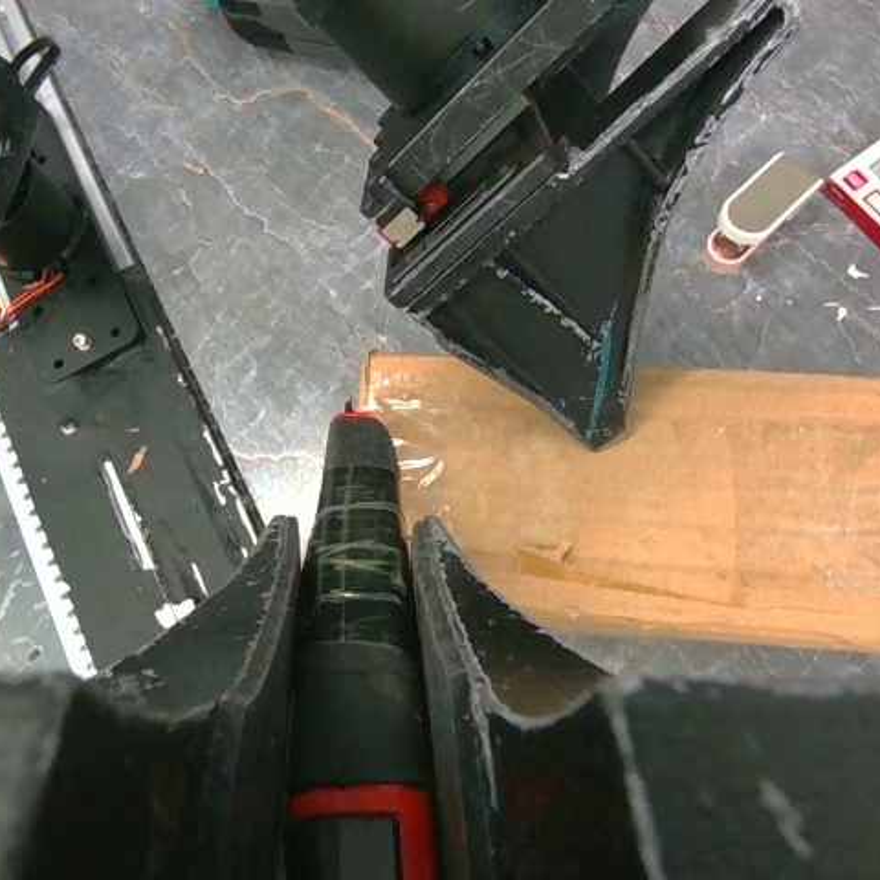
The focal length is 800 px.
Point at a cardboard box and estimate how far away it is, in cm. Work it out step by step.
Position in the image: (732, 530)
Opposite edges: (640, 635), (653, 370)
Size in the image = √((653 - 640)² + (635 - 370)²) = 265 px
Physical size ≈ 7.8 cm
Distance from the camera = focal length × physical size / size in the image = 800 × 7.8 / 265 = 23.5 cm
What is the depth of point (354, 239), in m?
0.479
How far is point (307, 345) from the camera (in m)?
0.469
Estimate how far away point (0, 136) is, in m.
0.398
